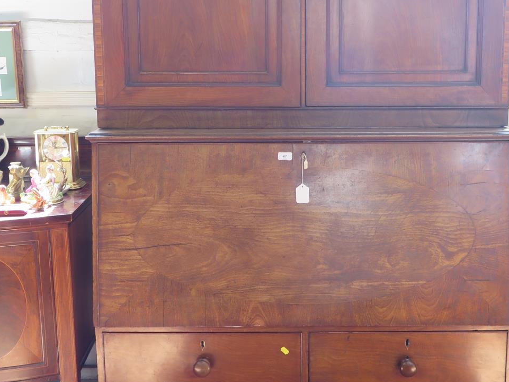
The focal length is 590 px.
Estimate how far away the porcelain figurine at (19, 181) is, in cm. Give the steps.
Edge pixels: (19, 161), (12, 197)
Physical size ≈ 12.8 cm
Size in pixels = √((19 - 12)² + (197 - 161)²) = 37 px
Depth = focal length · physical size / size in pixels = 590 · 12.8 / 37 = 204.1 cm
